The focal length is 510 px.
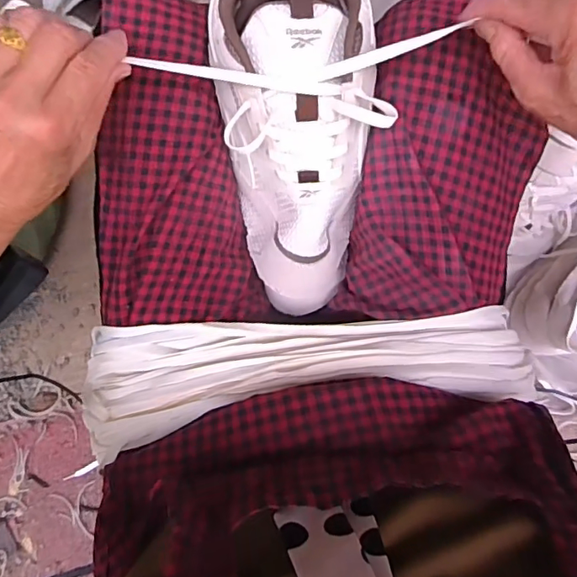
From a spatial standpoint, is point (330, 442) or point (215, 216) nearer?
point (330, 442)

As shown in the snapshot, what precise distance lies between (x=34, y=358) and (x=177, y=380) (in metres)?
0.522

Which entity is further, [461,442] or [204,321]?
[204,321]

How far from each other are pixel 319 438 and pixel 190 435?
0.284 ft

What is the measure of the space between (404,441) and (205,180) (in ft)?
0.765

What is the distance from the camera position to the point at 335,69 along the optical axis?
1.120ft

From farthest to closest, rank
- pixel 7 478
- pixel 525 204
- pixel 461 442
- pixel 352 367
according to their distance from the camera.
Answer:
pixel 7 478, pixel 525 204, pixel 352 367, pixel 461 442

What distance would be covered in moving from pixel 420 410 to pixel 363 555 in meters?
0.118

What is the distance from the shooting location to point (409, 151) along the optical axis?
14.54 inches

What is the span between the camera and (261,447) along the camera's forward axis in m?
0.316

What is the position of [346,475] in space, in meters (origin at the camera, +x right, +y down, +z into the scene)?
(0.031, 0.102, 0.277)

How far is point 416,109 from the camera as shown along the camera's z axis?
371mm

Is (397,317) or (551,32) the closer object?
(551,32)

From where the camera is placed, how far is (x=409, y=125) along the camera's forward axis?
0.370 metres

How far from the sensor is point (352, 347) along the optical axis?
1.238 feet

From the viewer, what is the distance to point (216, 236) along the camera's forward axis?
400 mm

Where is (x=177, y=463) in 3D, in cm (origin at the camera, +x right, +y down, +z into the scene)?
(-7.1, 11.1, 32.5)

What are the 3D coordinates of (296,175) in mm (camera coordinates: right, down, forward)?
(6, -82, 373)

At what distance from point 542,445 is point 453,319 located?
109 mm

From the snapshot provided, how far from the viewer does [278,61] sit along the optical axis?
1.133ft

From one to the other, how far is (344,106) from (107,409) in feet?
0.916

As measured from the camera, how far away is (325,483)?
0.902 ft

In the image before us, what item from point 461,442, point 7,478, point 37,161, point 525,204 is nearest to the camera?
point 37,161
